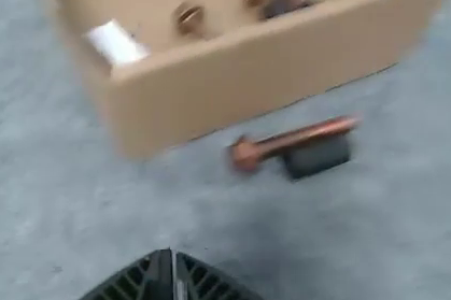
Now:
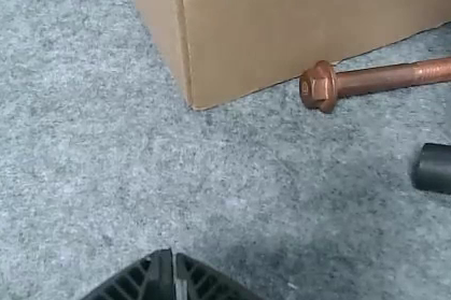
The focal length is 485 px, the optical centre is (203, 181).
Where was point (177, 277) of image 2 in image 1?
on the gripper
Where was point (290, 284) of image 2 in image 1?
hidden
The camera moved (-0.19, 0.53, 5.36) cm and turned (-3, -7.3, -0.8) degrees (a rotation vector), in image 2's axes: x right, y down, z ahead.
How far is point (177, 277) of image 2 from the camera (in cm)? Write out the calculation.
Match in image 1: it moves with the camera, so can't triangulate
Depth ≈ 11.8 cm
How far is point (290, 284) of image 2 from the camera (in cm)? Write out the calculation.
Match in image 1: hidden, so can't triangulate
Depth ≈ 17.2 cm
